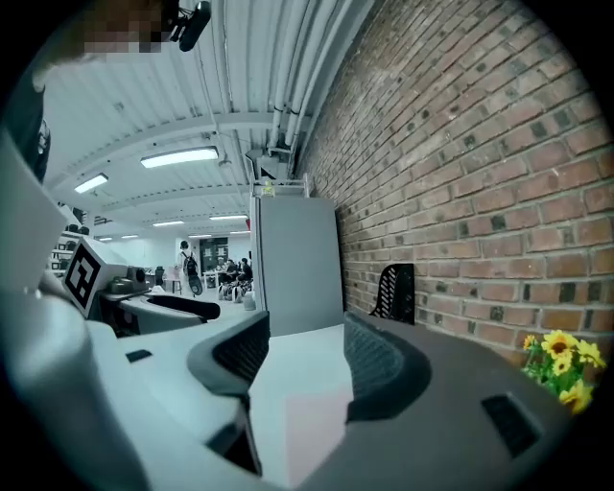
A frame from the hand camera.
Depth check: which is nearer the camera, the point at 299,151 or the point at 268,230?
Answer: the point at 268,230
From the camera's point of view, is the point at 271,297 more than 1.3 m away?
Answer: no
ok so the point at 244,245 and the point at 337,372, which one is further away from the camera in this shot
Answer: the point at 244,245
Depth estimate for the point at 278,166, please.
Answer: 2.07 m
what is distance of the point at 230,246 to the camera
Answer: 4.28 m
Not the pixel distance, the real one: how far is the point at 271,297 from the point at 230,246?
Answer: 4.12 m
